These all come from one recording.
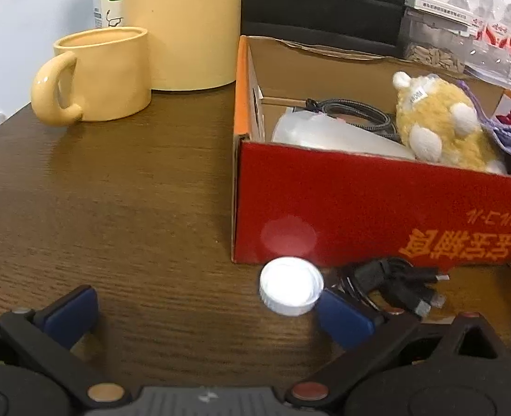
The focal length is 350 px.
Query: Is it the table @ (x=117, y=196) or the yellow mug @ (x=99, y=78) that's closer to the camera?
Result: the table
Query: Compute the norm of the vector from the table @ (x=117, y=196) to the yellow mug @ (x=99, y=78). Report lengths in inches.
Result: roughly 5.2 inches
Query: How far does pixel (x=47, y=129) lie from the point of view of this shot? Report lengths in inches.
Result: roughly 11.2 inches
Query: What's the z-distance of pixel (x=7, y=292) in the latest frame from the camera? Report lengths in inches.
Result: roughly 5.6 inches
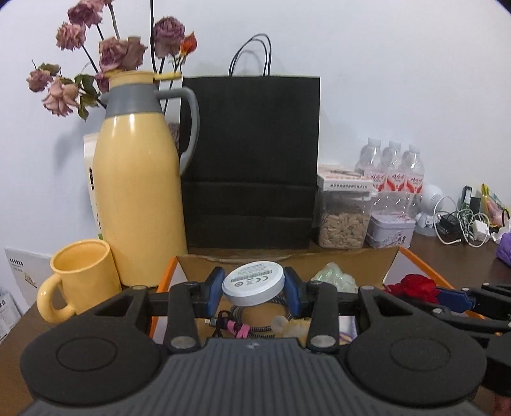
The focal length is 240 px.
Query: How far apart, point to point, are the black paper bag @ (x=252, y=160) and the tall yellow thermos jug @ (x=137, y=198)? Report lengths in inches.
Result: roughly 8.5 inches
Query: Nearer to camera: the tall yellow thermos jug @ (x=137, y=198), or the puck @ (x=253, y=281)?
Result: the puck
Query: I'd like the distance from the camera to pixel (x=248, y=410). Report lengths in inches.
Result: roughly 1.4 inches
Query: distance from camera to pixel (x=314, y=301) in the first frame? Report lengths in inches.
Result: roughly 6.1 inches
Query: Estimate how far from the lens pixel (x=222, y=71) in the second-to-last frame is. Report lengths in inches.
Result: roughly 14.6 inches
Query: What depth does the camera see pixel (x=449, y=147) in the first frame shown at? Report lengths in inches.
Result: roughly 7.5 inches
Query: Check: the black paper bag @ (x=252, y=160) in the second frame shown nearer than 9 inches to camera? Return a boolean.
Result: false
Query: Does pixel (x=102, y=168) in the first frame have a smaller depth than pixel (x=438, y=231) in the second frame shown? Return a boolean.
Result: true
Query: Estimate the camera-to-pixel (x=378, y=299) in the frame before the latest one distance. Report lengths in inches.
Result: roughly 6.5 inches
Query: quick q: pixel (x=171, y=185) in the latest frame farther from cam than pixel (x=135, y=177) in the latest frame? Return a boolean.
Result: true
